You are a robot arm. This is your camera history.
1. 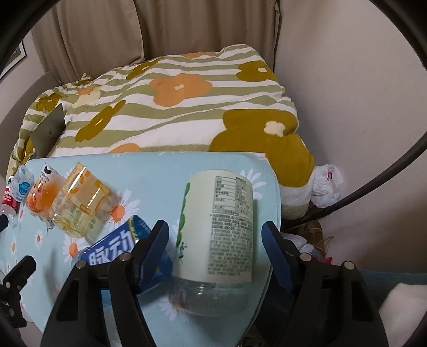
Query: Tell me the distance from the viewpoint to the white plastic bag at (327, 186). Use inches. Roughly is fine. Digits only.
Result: 18
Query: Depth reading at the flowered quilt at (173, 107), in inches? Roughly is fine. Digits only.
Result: 22
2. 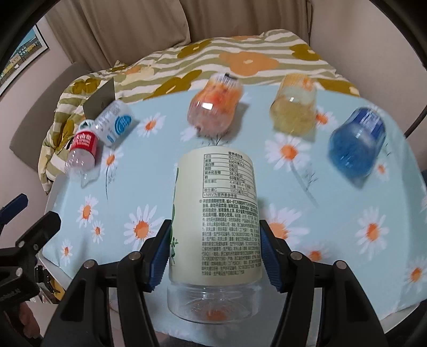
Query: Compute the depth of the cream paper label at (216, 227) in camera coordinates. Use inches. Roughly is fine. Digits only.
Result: 3
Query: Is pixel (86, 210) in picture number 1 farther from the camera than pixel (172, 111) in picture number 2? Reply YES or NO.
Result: NO.
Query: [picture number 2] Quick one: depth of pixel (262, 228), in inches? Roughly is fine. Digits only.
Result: 4
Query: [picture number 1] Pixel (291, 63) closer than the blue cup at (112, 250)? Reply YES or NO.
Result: NO.
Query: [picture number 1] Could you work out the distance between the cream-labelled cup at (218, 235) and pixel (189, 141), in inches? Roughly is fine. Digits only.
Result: 11
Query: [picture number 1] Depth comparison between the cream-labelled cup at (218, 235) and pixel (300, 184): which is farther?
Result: pixel (300, 184)
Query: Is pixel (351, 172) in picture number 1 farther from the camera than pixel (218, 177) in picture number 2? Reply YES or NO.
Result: YES.
